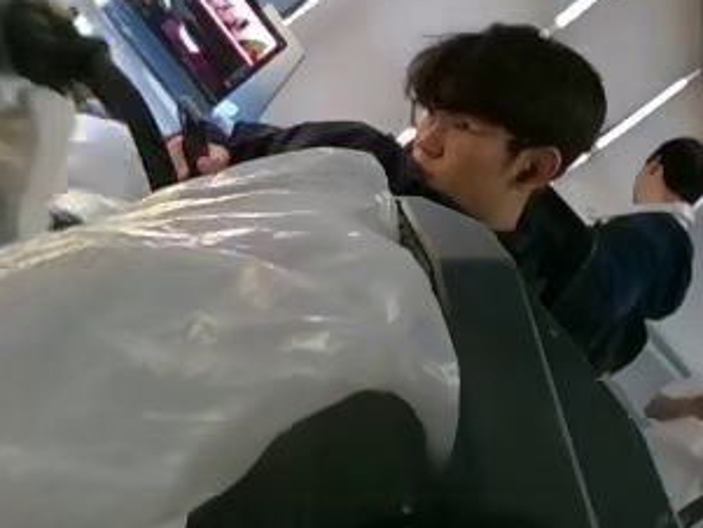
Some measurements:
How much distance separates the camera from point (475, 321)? About 0.073 meters from the camera.
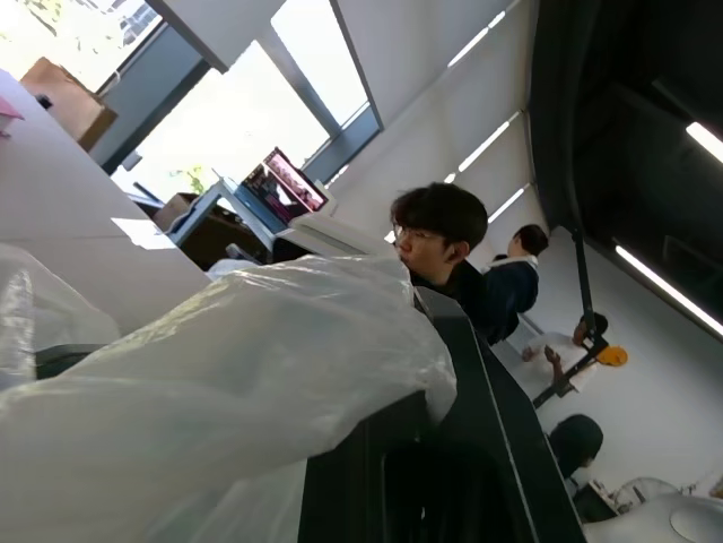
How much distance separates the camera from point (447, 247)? About 1.081 meters from the camera.
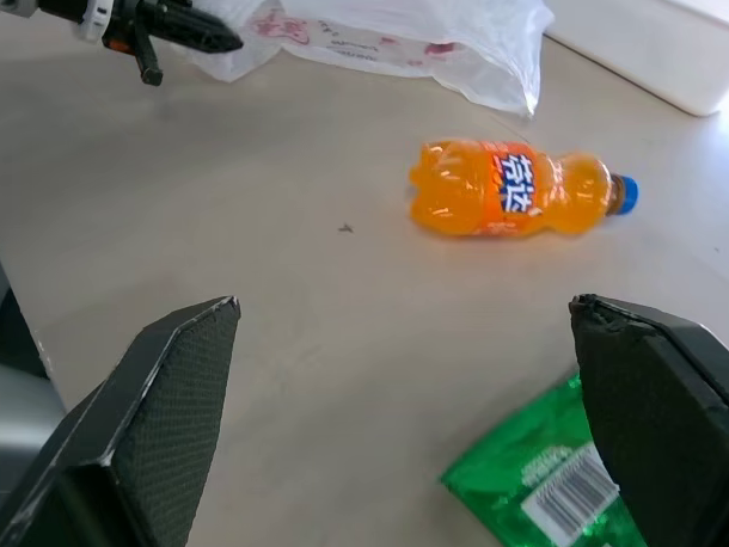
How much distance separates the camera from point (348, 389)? About 0.223 meters from the camera.
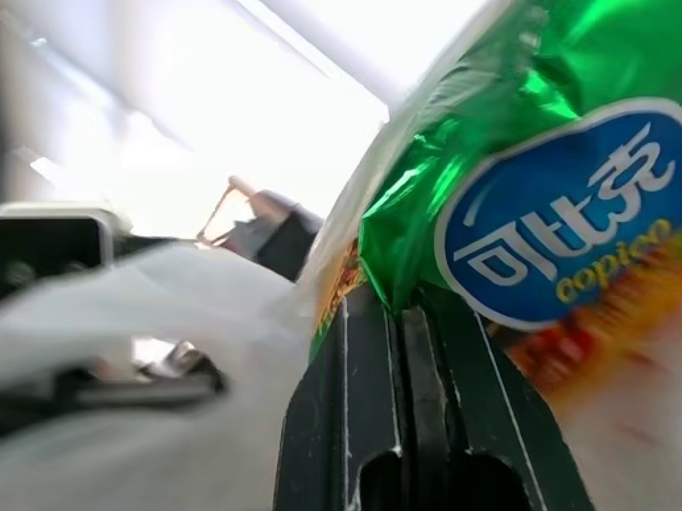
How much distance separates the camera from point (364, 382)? About 0.067 meters from the camera.
